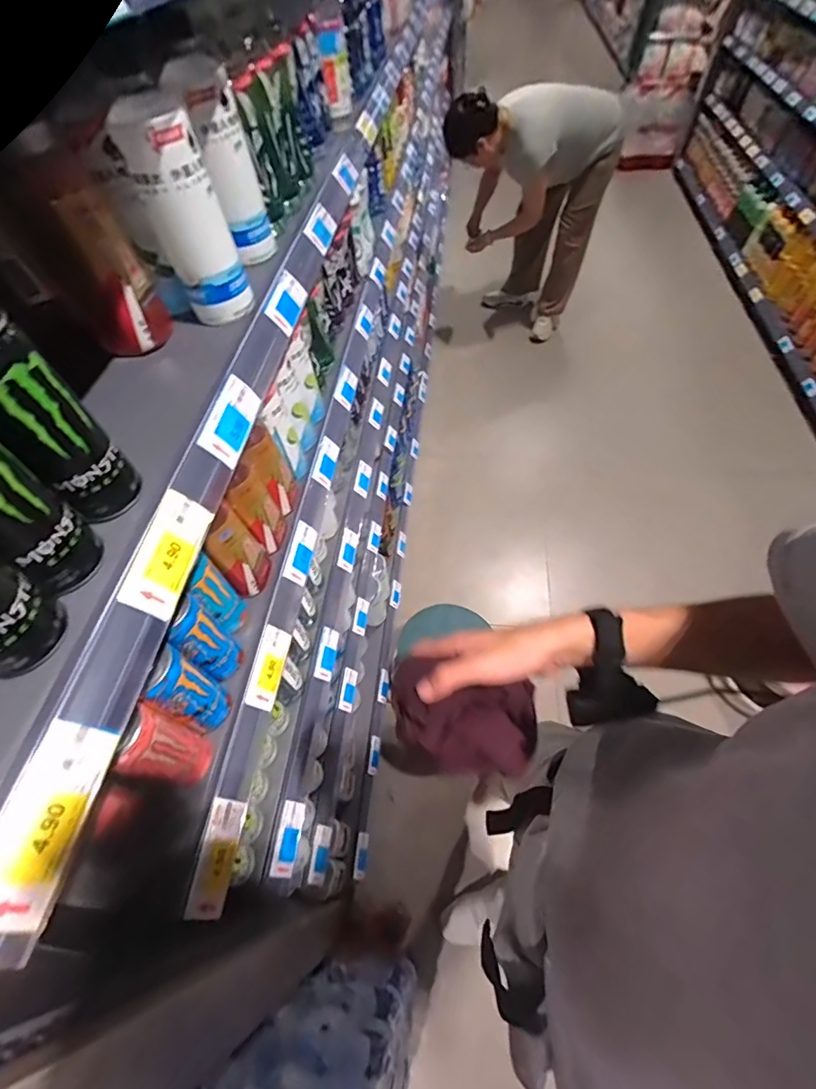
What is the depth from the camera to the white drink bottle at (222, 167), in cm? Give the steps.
Edges: (183, 55), (273, 255)
Actual span parallel to the image plane ≈ 25.3 cm
Span in the image = √((273 − 183)² + (255 − 55)²) = 219 px
Focal length ≈ 470 px
Depth = focal length × actual span / span in the image = 470 × 25.3 / 219 = 54.3 cm
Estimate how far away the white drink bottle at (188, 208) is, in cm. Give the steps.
Edges: (132, 94), (234, 322)
Actual span parallel to the image plane ≈ 24.3 cm
Span in the image = √((234 − 132)² + (322 − 94)²) = 250 px
Depth = focal length × actual span / span in the image = 470 × 24.3 / 250 = 45.7 cm
